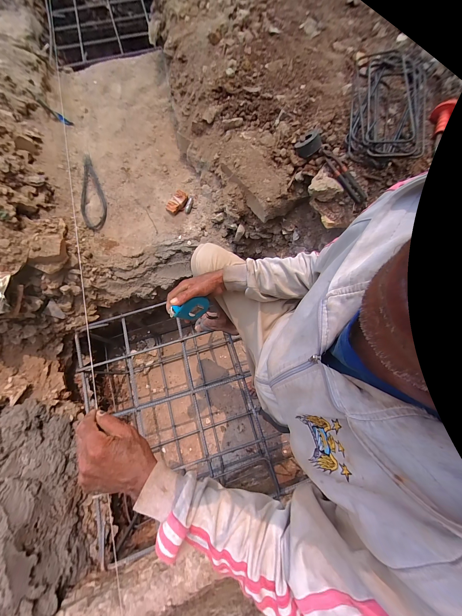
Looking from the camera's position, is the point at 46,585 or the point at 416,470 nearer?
the point at 416,470

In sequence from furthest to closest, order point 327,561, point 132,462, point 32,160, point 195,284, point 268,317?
1. point 32,160
2. point 268,317
3. point 195,284
4. point 132,462
5. point 327,561

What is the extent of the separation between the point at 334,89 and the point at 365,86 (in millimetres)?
114

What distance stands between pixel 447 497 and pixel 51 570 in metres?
1.220

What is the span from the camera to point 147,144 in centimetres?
115.7

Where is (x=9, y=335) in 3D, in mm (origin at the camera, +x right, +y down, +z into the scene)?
(-894, 111, 900)

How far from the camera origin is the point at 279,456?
126.6cm

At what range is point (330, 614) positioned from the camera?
0.717ft

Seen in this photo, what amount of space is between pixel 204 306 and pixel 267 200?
55.8cm

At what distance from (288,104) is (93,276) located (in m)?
1.070

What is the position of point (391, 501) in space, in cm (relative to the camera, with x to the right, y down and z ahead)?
(12.2, 14.7, 17.0)

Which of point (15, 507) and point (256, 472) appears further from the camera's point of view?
point (256, 472)

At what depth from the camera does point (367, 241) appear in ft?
0.768

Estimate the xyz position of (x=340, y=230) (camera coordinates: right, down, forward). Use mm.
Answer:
(441, -310, 898)

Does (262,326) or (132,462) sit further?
(262,326)

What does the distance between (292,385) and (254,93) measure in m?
1.149

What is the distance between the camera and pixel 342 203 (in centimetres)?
79.0

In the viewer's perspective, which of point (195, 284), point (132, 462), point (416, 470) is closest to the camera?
point (416, 470)

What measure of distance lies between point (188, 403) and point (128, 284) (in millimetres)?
819

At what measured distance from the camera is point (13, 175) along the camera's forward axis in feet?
2.734

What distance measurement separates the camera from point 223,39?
0.977 m

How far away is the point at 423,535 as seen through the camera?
0.487 ft

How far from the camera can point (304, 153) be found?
809 millimetres
